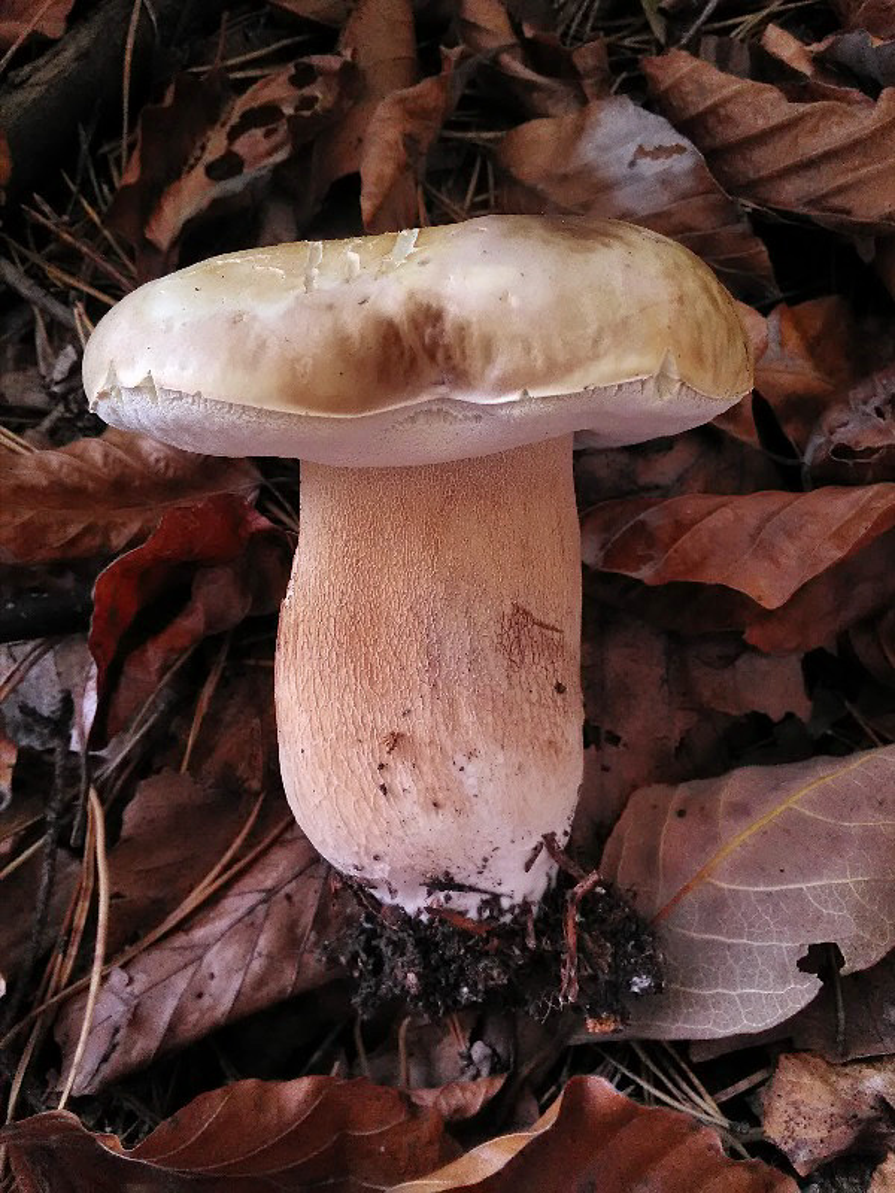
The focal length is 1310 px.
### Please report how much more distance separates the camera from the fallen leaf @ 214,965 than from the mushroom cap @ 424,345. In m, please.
0.074m

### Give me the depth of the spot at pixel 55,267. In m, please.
0.349m

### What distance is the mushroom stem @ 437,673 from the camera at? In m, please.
0.277m

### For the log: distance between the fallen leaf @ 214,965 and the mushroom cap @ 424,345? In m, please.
0.159m

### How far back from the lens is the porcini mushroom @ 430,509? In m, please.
0.278m

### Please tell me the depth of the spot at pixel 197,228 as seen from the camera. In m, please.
0.337m

